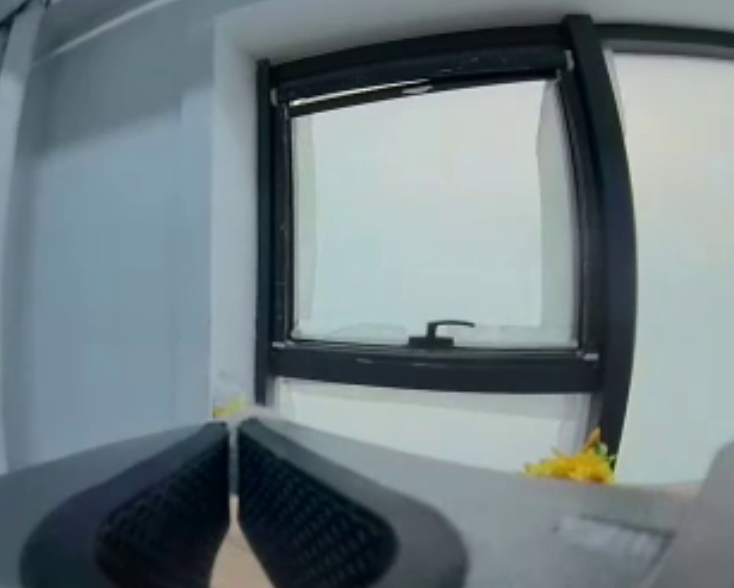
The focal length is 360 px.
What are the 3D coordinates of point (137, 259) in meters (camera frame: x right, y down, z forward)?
(-0.546, -0.074, 0.747)

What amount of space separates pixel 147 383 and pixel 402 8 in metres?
1.135

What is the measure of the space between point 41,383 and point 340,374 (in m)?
0.942

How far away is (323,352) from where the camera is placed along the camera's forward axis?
39.46 inches

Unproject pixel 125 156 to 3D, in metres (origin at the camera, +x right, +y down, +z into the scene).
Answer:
(-0.603, -0.356, 0.735)

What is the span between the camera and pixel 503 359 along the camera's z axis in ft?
3.138

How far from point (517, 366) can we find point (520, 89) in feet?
2.304

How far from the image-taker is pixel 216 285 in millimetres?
730

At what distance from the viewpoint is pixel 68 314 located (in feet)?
2.599

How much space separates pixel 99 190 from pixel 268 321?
61.3cm

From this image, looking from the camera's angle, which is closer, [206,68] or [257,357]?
[206,68]

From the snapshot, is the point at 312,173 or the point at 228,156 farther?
the point at 312,173

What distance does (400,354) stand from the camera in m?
0.988

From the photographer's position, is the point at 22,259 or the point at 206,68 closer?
the point at 206,68

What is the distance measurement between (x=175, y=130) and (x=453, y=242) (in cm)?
76.8

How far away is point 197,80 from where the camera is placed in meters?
0.683

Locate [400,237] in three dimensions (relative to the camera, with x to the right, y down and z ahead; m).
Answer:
(0.093, -0.150, 1.013)

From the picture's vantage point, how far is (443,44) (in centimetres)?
88.3

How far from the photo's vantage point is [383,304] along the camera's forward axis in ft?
3.414

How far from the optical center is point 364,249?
1.027 metres

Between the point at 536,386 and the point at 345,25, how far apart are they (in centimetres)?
102.4
